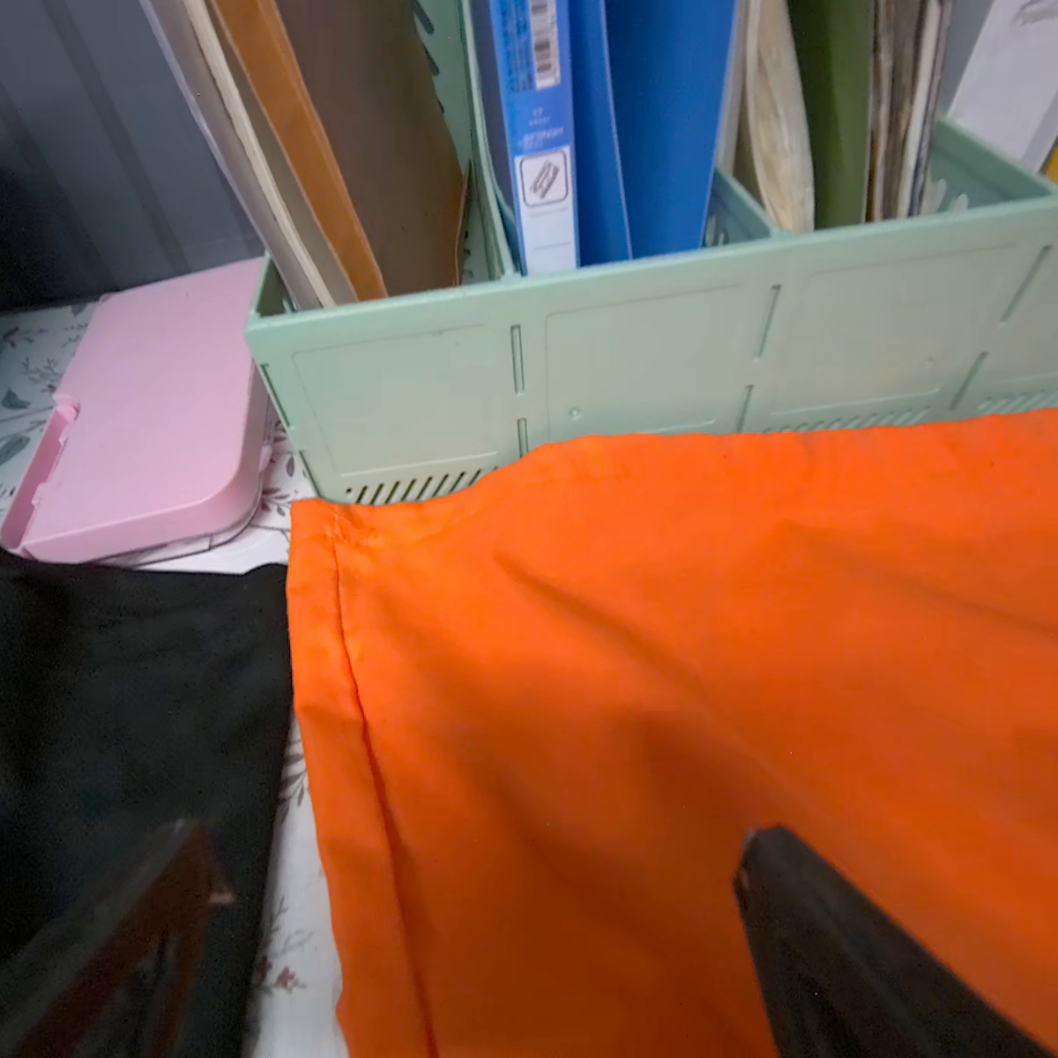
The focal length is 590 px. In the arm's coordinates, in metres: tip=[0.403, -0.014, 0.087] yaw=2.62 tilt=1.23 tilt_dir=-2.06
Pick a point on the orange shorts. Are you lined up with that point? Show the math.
Orange shorts: pixel (802, 641)
Spot straight below the gripper: (514, 952)
Error right in the image ≈ 0.092 m
Error up in the image ≈ 0.073 m
Image right, in the arm's axes = (cos(yaw), sin(yaw)) = (cos(2.62), sin(2.62)) = (-0.867, 0.498)
Image up, in the arm's axes = (-sin(yaw), cos(yaw)) = (-0.498, -0.867)
Move = error right · image right + error up · image up = 0.092 · (-0.867, 0.498) + 0.073 · (-0.498, -0.867) = (-0.116, -0.017) m
New position = tip + move = (0.403, -0.014) + (-0.116, -0.017) = (0.287, -0.031) m
Length of the move = √((-0.116)² + (-0.017)²) = 0.117 m
Lined up (within 0.02 m)? 0.117 ≥ 0.02, so no
